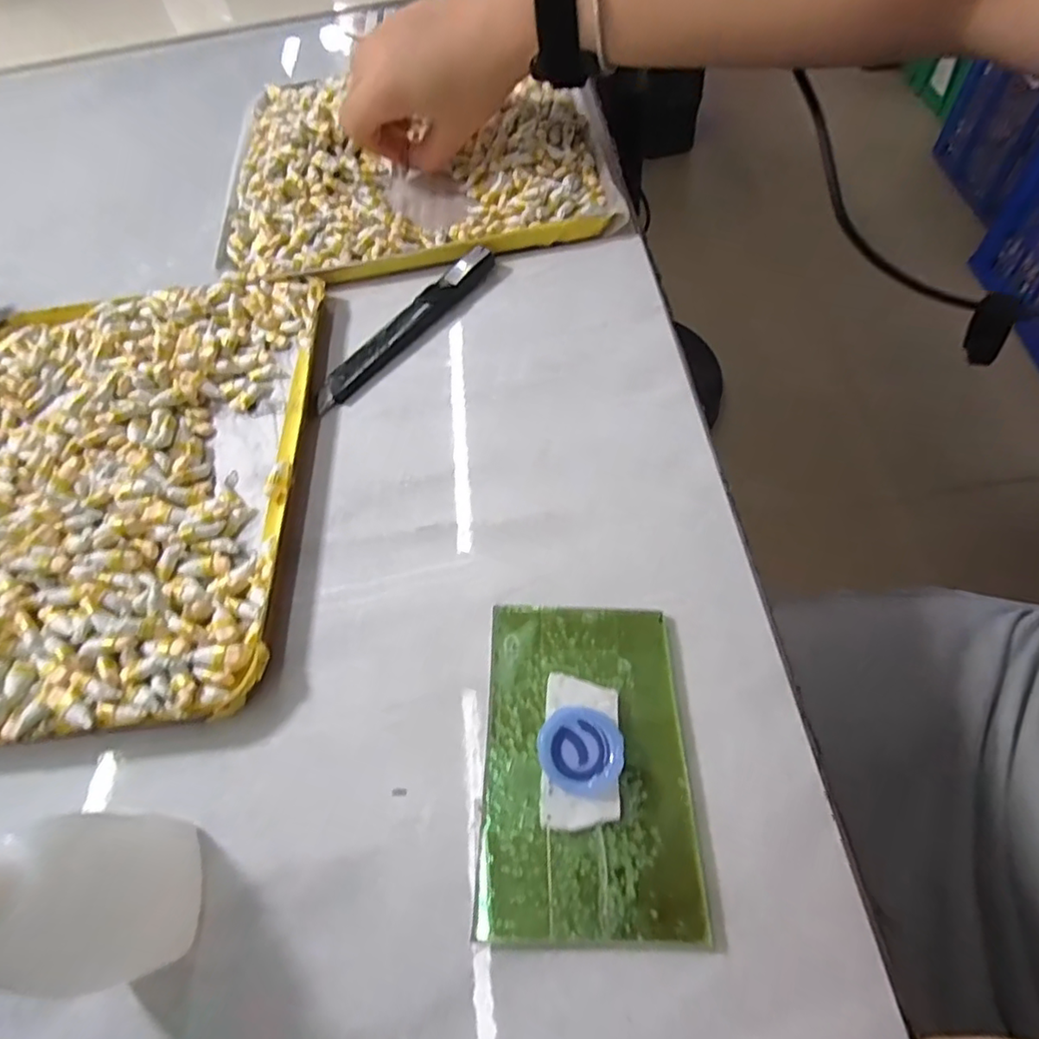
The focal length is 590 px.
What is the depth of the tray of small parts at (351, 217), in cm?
38.4
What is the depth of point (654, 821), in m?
0.195
